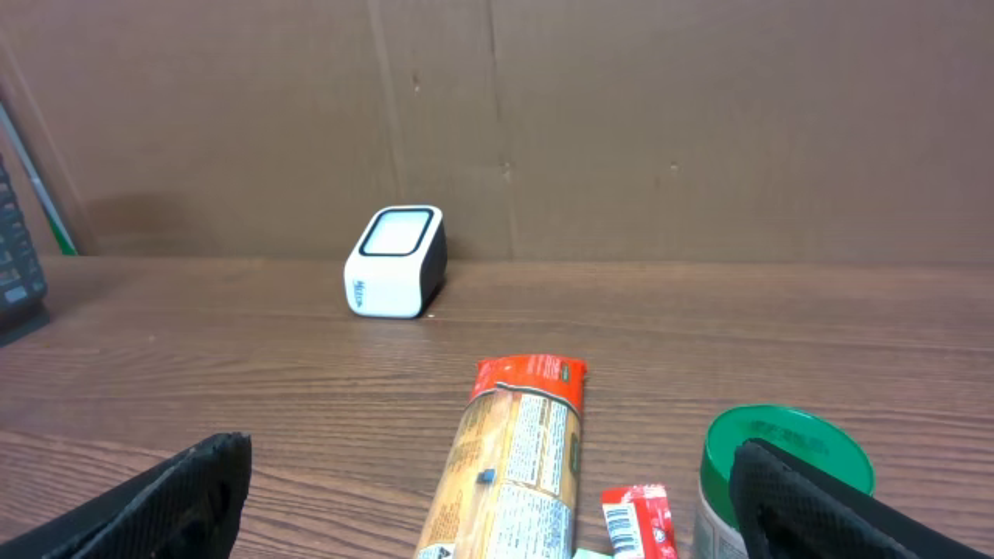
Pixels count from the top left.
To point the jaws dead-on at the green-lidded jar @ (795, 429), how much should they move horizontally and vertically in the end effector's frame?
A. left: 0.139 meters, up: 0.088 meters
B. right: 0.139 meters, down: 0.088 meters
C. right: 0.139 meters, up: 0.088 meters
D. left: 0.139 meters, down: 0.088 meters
B. right: 0.139 meters, down: 0.088 meters
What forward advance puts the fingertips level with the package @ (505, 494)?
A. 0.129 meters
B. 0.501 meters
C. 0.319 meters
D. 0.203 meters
A. 0.129 meters
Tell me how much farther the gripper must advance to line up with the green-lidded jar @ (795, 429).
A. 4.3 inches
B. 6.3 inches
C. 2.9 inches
A. 4.3 inches
